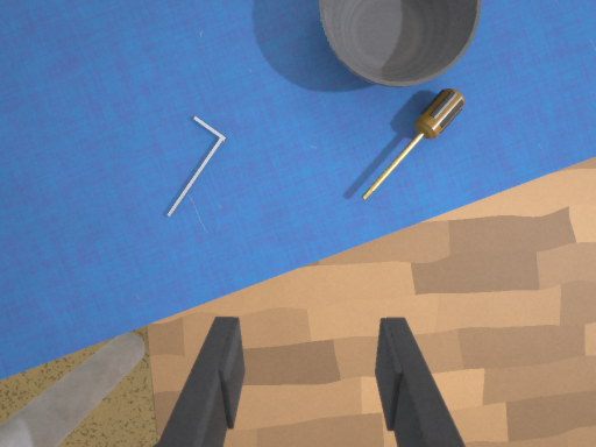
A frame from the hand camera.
Query: distance from camera to the screwdriver seen at column 426, row 127? Reply in plain English.
Result: Somewhere near 27.3 centimeters.
Query: If you stretched a string from the bowl seen at column 399, row 37 straight to the hex key seen at column 203, row 164, how long would it be? Reply in plain English.
Result: About 19.5 centimeters.
Query: If you measured straight from the screwdriver seen at column 426, row 127 to the spot at pixel column 211, row 254 with a ruler, what would you get? Reply in plain English.
Result: Around 20.5 centimeters, point to point.
Query: What is the depth value of the hex key seen at column 203, row 164? Reply in plain English.
Result: Around 28.4 centimeters.
Query: How far do you reckon the spot at pixel column 371, row 299 is from the spot at pixel column 405, row 219? Reply in plain English.
Result: My estimate is 7.6 centimeters.
